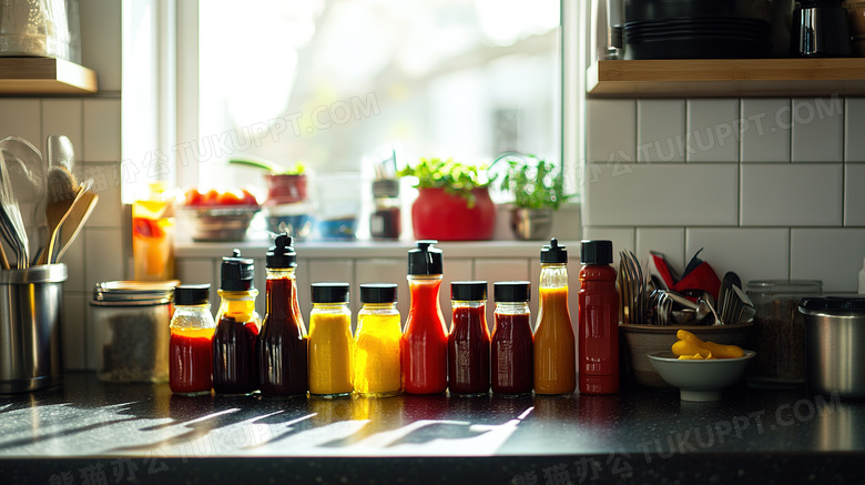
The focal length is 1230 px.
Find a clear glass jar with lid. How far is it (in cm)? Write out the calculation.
Position in the image: (779, 331)
Endpoints: (774, 386), (783, 280)
Apparent size = sqrt((783 - 774)^2 + (386 - 280)^2) = 106 px
True size: about 13.9 cm
Depth = focal length * true size / apparent size = 1230 * 13.9 / 106 = 161.3 cm
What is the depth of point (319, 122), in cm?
194.5
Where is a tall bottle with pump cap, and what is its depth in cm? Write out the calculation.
Position in the image: (282, 326)
Endpoints: (282, 234), (283, 395)
Apparent size = sqrt((283 - 282)^2 + (395 - 234)^2) = 161 px
True size: about 20.3 cm
Depth = focal length * true size / apparent size = 1230 * 20.3 / 161 = 155.1 cm
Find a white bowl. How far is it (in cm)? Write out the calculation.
Position in the image: (699, 374)
Endpoints: (654, 369), (741, 375)
Apparent size = sqrt((741 - 654)^2 + (375 - 369)^2) = 87 px
True size: about 10.6 cm
Depth = focal length * true size / apparent size = 1230 * 10.6 / 87 = 149.9 cm
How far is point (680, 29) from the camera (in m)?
1.541
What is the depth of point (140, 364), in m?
1.655
